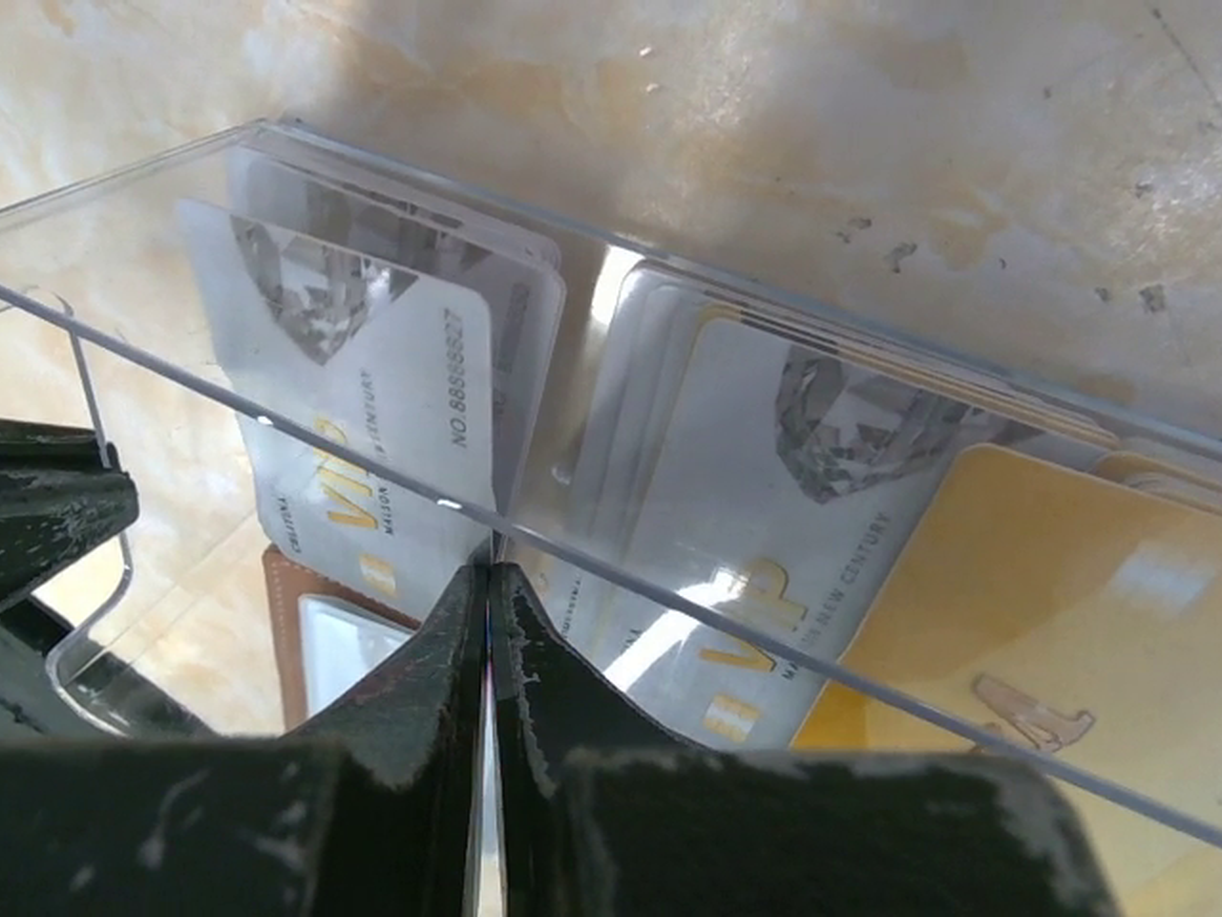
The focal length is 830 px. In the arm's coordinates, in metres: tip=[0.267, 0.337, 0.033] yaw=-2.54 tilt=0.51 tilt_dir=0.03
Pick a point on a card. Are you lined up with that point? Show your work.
Card: pixel (1093, 616)
Going straight down, the gripper lands at: (530, 520)
Error right in the picture ≈ 0.087 m
Error up in the picture ≈ 0.025 m, ignoring height (the point only appears below the landing spot because of the viewpoint)
Picture right, in the arm's axes = (cos(yaw), sin(yaw)) = (cos(-2.54), sin(-2.54)) = (-0.824, -0.566)
Picture up, in the arm's axes = (-sin(yaw), cos(yaw)) = (0.566, -0.824)
Move = error right * picture right + error up * picture up = 0.087 * (-0.824, -0.566) + 0.025 * (0.566, -0.824) = (-0.058, -0.070) m
Goal = tip + move = (0.267, 0.337) + (-0.058, -0.070) = (0.209, 0.267) m
Length of the move = sqrt((-0.058)^2 + (-0.070)^2) = 0.091 m
Lined up (within 0.02 m)? 0.091 >= 0.02, so no
